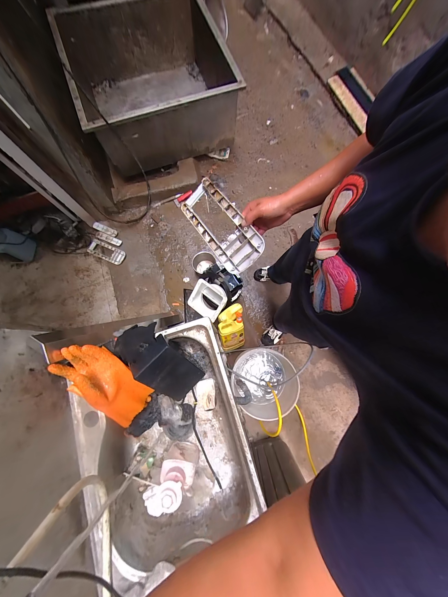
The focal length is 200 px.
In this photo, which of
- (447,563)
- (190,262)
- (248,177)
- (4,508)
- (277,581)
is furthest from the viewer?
(248,177)

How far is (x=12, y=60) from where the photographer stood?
0.948 meters

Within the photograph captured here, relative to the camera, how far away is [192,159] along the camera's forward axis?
5.674 ft

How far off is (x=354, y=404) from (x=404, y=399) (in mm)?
1349

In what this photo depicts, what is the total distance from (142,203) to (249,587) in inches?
74.91

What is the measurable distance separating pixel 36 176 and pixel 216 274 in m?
1.255

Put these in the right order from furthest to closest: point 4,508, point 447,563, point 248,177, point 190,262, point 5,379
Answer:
point 248,177 > point 190,262 > point 5,379 > point 4,508 > point 447,563

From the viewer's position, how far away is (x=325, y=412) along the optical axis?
3.965 ft

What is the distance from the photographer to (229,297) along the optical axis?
1233mm

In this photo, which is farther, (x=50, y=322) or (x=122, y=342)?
(x=50, y=322)

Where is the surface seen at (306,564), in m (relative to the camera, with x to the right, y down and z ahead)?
(0.061, 0.199, 0.151)

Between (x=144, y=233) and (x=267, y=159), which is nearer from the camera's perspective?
(x=144, y=233)

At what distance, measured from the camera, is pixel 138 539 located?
1.764 ft

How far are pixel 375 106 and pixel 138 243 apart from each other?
151.6 centimetres

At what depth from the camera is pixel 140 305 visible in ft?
4.443

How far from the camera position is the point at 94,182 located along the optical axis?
4.522ft

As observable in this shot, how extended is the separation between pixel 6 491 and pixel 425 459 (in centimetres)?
63.9

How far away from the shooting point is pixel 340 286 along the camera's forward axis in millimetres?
247

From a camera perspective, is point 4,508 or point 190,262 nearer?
point 4,508

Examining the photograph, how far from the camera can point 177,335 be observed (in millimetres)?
603

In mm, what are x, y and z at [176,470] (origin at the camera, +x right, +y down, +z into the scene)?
(-130, 468, 547)

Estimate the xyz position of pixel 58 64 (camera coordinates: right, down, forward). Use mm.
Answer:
(-923, -1307, 1125)

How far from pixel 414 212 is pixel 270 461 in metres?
1.077
